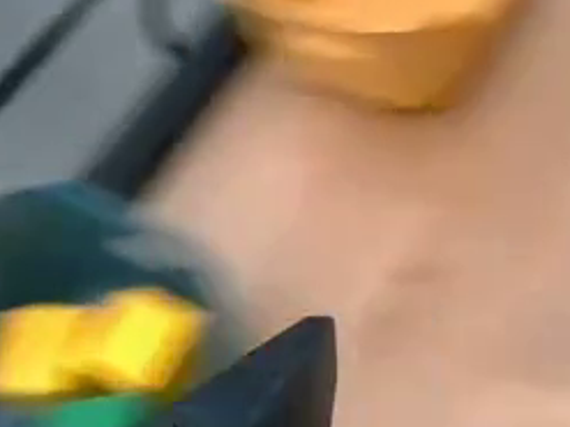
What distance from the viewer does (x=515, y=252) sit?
26.6 cm

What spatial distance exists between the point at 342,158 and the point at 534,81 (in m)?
0.087

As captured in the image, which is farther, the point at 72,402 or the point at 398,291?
the point at 398,291

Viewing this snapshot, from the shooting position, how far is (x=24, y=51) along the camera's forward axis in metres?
1.661

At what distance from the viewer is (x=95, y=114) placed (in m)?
1.511

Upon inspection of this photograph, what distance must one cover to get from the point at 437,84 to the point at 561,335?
0.112 metres

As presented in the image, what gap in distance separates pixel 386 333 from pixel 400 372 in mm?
16

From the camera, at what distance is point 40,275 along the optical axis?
0.921ft

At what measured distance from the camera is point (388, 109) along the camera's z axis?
0.317m

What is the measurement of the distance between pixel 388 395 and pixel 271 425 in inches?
7.10

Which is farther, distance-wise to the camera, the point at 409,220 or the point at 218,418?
the point at 409,220

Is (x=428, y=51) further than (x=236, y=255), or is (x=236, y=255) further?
(x=236, y=255)

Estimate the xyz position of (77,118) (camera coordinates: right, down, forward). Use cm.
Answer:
(-37.9, -17.7, 152.0)

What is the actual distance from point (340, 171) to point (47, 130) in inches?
51.45

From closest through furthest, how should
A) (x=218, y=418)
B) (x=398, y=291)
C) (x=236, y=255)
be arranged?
(x=218, y=418) < (x=398, y=291) < (x=236, y=255)

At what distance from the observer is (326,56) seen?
0.300 metres

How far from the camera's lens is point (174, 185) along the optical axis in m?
0.325

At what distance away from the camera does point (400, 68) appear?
286 millimetres

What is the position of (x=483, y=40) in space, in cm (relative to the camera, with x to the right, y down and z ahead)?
(7.9, -6.9, 29.2)

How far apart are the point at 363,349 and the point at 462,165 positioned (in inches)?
3.34

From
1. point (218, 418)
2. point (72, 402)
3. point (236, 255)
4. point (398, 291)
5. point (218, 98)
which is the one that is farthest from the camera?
point (218, 98)

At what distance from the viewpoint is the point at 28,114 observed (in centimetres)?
155.9

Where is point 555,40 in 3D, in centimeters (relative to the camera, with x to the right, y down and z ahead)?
(11.7, -7.6, 31.2)
